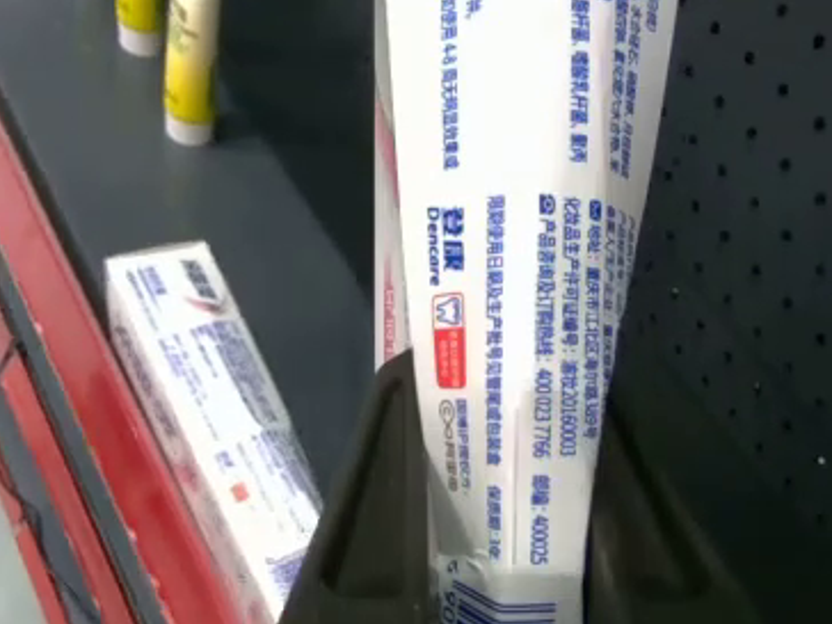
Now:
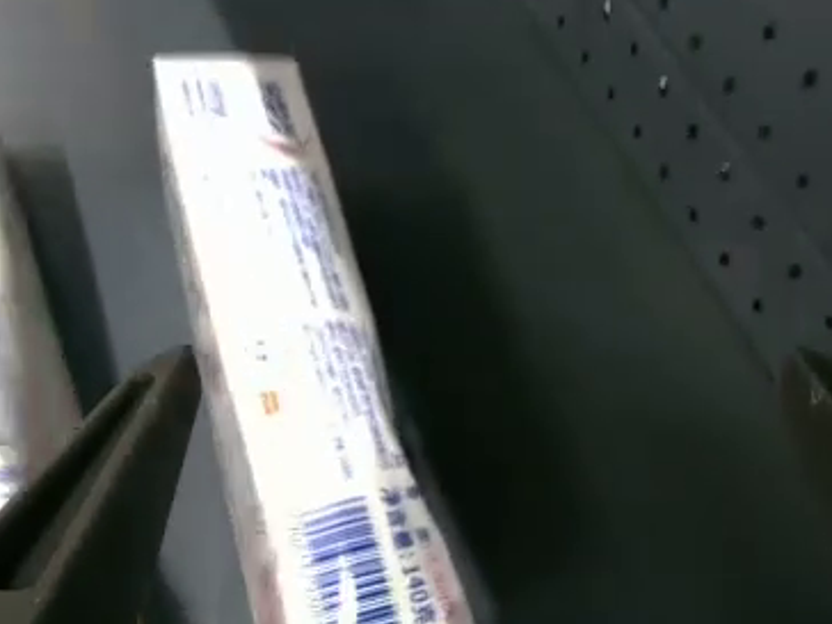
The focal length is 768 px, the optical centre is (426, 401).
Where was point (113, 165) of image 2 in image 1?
[259, 322]
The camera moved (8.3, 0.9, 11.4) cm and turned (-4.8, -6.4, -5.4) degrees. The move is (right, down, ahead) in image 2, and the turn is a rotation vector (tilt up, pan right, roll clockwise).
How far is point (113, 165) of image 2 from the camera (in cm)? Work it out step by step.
In image 1: (259, 322)
Lens distortion: small
With the camera's turn undone = (259, 322) rotated by (4.8, 6.4, 5.4) degrees = (357, 247)
Shift in x = 357 - 113 = 244 px
Pixels from centre = 357 - 426 = -69 px
Depth = (focal length * move right - pixels from centre * move ahead) / shift = (768 * 8.3 - (-69) * 11.4) / 244 = (6374.4 - (-786.6)) / 244 = 7161 / 244 = 29.3 cm
